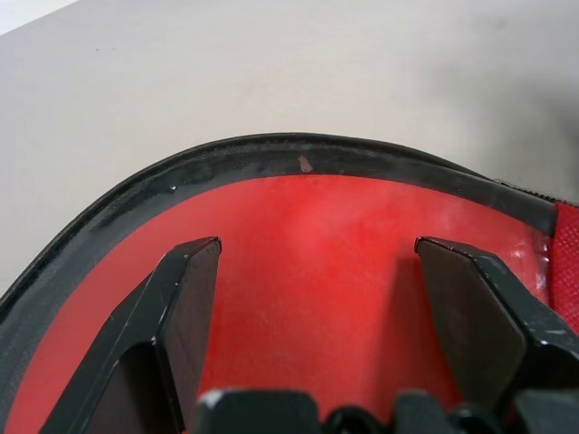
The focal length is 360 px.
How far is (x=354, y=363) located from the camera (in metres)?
0.09

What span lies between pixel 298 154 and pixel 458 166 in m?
0.06

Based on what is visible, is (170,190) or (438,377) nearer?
(438,377)

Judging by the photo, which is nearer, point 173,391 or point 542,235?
point 173,391

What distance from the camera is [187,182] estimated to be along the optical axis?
0.13 meters

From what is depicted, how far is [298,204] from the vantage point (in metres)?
0.13

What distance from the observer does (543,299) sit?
0.10 meters

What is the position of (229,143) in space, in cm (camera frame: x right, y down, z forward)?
(-2.3, -2.9, 13.9)

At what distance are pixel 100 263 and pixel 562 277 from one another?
5.59 inches

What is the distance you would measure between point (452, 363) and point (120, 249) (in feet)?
0.34

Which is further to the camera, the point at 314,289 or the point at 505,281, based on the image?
the point at 314,289

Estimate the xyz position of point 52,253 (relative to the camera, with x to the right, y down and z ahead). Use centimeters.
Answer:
(-7.6, 1.1, 11.4)

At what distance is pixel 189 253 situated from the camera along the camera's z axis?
3.31 inches

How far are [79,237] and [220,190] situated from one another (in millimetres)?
50

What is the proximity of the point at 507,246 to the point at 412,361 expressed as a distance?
0.05m

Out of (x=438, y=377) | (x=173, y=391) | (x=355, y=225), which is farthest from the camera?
(x=355, y=225)

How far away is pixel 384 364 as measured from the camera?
9.1 centimetres

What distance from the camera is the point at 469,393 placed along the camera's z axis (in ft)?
0.24

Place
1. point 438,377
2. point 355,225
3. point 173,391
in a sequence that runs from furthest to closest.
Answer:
point 355,225, point 438,377, point 173,391

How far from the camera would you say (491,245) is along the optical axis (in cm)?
11.2

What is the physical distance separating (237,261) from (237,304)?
0.01 m

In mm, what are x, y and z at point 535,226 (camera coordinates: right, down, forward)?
(79, 3, 114)

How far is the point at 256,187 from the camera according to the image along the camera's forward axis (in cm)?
13.2
